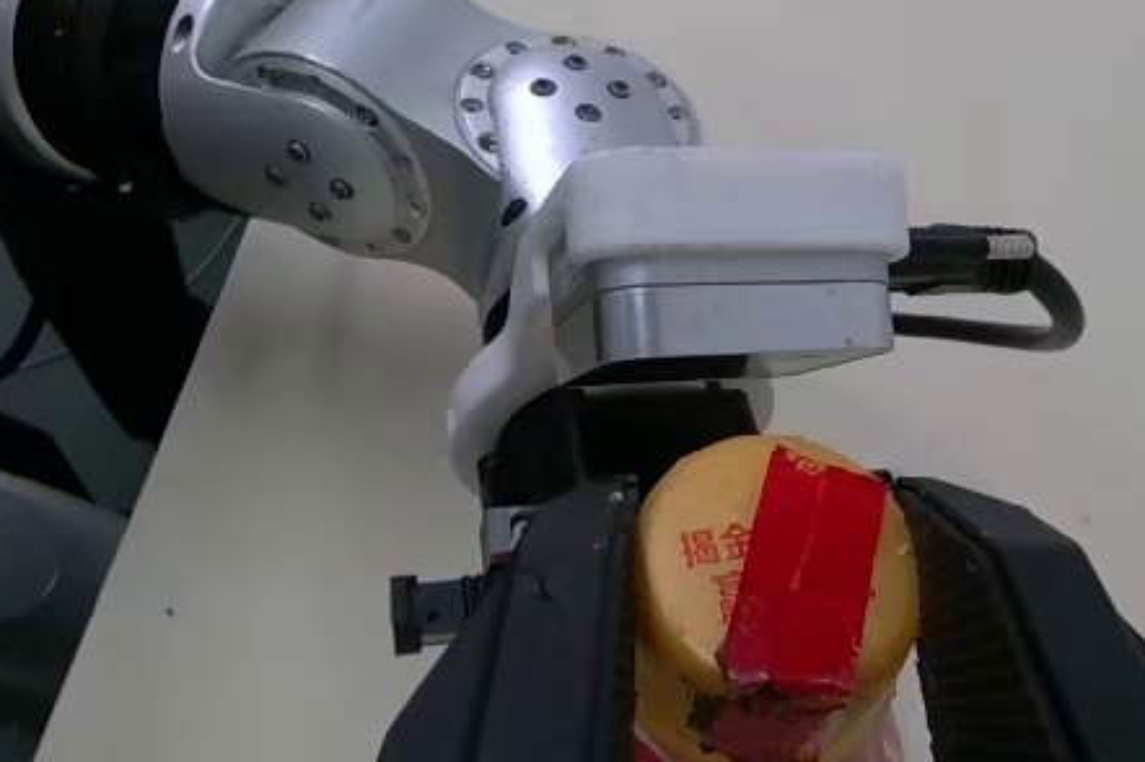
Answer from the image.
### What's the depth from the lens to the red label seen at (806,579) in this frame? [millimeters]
89 mm

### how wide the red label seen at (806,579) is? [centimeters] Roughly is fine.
1 cm

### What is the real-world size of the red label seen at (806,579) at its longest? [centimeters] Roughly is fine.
2 cm

